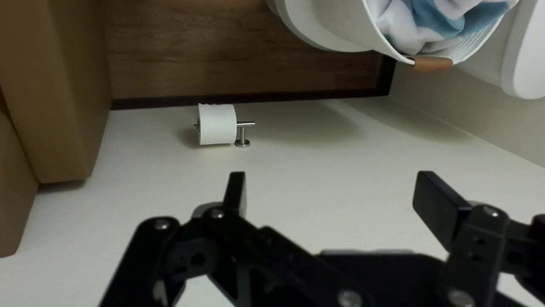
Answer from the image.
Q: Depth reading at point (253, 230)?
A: The depth of point (253, 230) is 0.099 metres.
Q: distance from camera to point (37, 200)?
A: The z-distance from the camera to point (37, 200) is 0.680 metres.
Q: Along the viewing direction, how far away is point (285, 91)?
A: In camera coordinates, point (285, 91) has a depth of 1.486 metres.
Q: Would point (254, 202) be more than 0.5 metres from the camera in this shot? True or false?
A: true
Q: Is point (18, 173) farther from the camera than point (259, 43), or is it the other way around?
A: Of the two, point (18, 173) and point (259, 43), the farther is point (259, 43).
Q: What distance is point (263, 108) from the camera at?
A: The z-distance from the camera to point (263, 108) is 1.303 metres.
